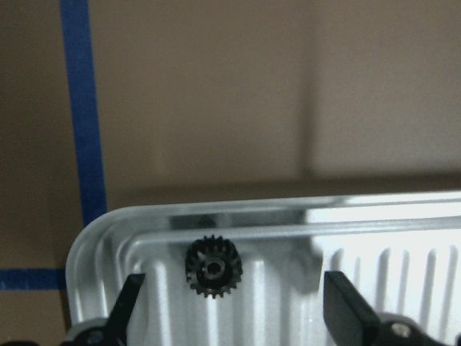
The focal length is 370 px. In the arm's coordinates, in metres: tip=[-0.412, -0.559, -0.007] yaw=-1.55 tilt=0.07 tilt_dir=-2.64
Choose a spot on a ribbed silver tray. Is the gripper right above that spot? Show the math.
Ribbed silver tray: pixel (394, 243)
Going straight down, the gripper lands at: (234, 288)
Error right in the image ≈ 0.064 m
Error up in the image ≈ 0.022 m
Image right, in the arm's axes = (cos(yaw), sin(yaw)) = (cos(-1.55), sin(-1.55)) = (0.021, -1.000)
Image up, in the arm's axes = (-sin(yaw), cos(yaw)) = (1.000, 0.021)
Move = error right × image right + error up × image up = 0.064 × (0.021, -1.000) + 0.022 × (1.000, 0.021) = (0.023, -0.064) m
Goal = tip + move = (-0.412, -0.559) + (0.023, -0.064) = (-0.389, -0.623) m
Length of the move = √(0.023² + (-0.064)²) = 0.068 m
Lined up (within 0.02 m)? 0.068 ≥ 0.02, so no
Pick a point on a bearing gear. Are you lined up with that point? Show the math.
Bearing gear: pixel (213, 259)
Going straight down, the gripper lands at: (234, 288)
Error right in the image ≈ -0.010 m
Error up in the image ≈ 0.022 m
Image right, in the arm's axes = (cos(yaw), sin(yaw)) = (cos(-1.55), sin(-1.55)) = (0.021, -1.000)
Image up, in the arm's axes = (-sin(yaw), cos(yaw)) = (1.000, 0.021)
Move = error right × image right + error up × image up = -0.010 × (0.021, -1.000) + 0.022 × (1.000, 0.021) = (0.022, 0.010) m
Goal = tip + move = (-0.412, -0.559) + (0.022, 0.010) = (-0.390, -0.549) m
Length of the move = √(0.022² + 0.010²) = 0.024 m
Lined up (within 0.02 m)? 0.024 ≥ 0.02, so no
